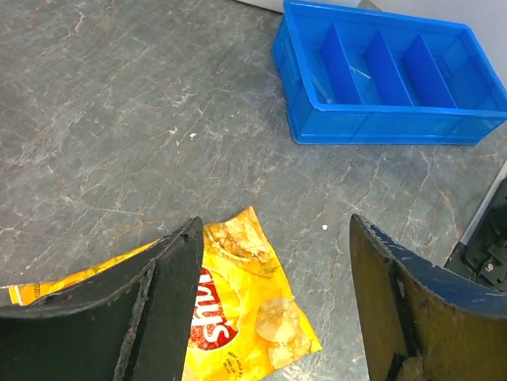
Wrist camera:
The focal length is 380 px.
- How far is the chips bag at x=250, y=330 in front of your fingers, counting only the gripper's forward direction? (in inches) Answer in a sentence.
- Projected onto the approach axis, the distance from the fingertips to the chips bag at x=250, y=330 comes to 1.9 in.
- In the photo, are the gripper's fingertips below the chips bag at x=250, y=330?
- No.
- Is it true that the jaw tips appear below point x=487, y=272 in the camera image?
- No.
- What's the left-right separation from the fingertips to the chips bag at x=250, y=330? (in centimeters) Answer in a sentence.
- The sideways correction needed to align the end effector with the chips bag at x=250, y=330 is 2.8 cm left.
